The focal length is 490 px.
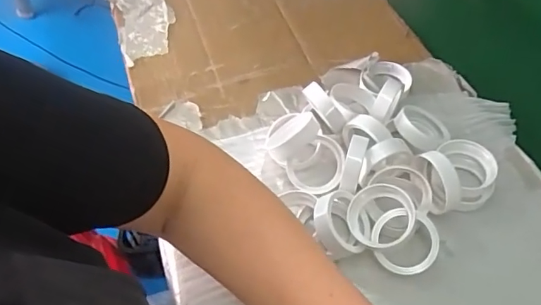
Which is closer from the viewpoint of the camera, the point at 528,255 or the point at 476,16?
the point at 528,255

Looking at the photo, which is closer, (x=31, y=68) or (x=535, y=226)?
(x=31, y=68)

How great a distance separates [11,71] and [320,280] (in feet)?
0.708

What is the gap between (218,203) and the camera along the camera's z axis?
324 mm

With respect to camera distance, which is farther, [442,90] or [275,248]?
[442,90]

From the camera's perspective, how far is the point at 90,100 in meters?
0.297

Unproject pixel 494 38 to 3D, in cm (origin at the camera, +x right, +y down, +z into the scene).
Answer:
(56.9, -28.8, 123.5)

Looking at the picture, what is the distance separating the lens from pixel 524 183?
1.468 feet

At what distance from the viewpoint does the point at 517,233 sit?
41.5cm

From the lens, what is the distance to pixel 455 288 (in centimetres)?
38.7

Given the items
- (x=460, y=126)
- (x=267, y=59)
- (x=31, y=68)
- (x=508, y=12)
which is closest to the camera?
(x=31, y=68)

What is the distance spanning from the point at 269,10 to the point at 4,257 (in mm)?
495

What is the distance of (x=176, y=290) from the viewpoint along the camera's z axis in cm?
39.8

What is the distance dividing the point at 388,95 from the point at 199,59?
0.233 metres

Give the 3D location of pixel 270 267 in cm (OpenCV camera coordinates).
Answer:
(0.0, 7.3, 31.0)

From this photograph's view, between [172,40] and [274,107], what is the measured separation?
0.174 metres

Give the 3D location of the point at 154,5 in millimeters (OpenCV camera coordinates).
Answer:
(-150, -189, 627)

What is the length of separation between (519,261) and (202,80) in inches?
14.18

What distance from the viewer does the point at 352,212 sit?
1.309ft

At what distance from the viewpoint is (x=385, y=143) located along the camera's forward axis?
41.3 cm

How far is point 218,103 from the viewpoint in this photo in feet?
1.712

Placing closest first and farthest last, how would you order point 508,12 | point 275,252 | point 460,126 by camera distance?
point 275,252
point 460,126
point 508,12

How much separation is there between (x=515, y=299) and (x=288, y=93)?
0.936ft
